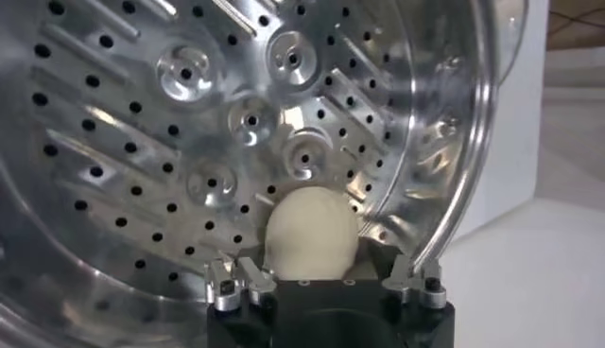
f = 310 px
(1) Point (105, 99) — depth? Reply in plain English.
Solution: Approximately 17.9 centimetres.
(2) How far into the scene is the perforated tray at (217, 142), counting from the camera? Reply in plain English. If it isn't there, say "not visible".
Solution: About 21.3 centimetres from the camera.
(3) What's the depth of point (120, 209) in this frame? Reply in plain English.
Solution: It's 19.8 centimetres away.
